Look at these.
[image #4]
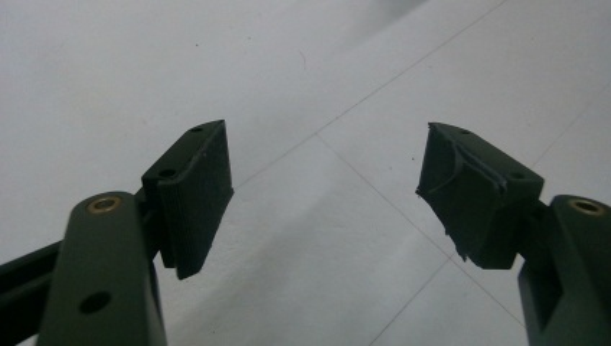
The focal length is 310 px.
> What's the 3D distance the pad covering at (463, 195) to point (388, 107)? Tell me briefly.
Around 106 mm, point to point.
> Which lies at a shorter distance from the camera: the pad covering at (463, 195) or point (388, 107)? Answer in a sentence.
The pad covering at (463, 195) is nearer the lens.
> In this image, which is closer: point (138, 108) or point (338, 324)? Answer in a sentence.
Point (338, 324) sits closer.
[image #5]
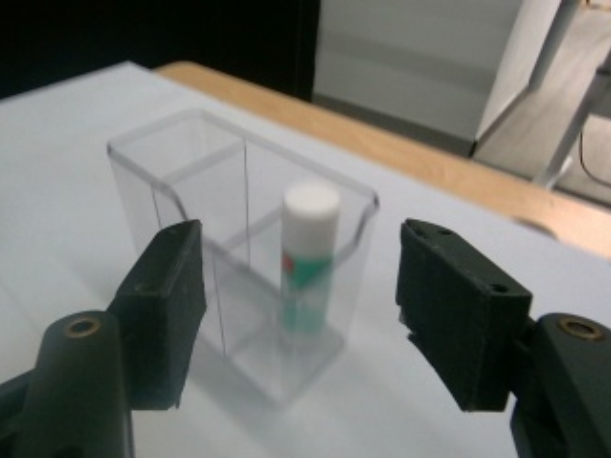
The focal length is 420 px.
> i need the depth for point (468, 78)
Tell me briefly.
Looks like 1537 mm.
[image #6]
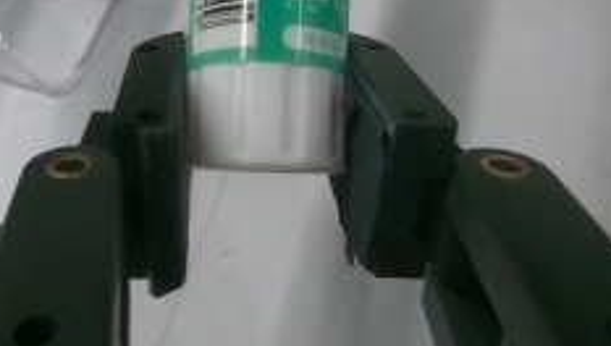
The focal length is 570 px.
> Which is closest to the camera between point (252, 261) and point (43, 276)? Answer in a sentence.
Point (43, 276) is nearer the lens.
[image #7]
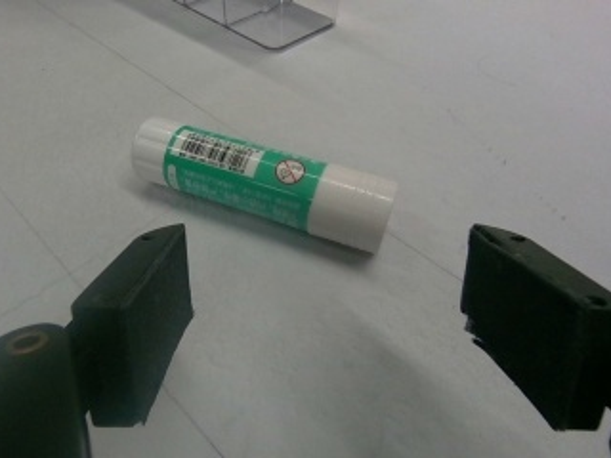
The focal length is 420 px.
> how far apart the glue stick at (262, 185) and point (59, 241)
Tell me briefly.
Approximately 77 mm.
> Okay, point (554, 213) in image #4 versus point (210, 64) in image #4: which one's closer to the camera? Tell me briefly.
Closer: point (554, 213) in image #4
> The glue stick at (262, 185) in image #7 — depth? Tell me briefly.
Depth: 142 mm.
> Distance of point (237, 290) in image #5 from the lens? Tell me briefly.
Somewhere near 175 mm.
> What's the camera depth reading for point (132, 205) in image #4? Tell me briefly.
Roughly 75 mm.
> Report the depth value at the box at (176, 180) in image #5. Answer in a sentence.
It's roughly 197 mm from the lens.
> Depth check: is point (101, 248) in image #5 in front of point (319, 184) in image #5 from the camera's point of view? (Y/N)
N
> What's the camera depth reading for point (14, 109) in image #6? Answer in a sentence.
I'd estimate 187 mm.
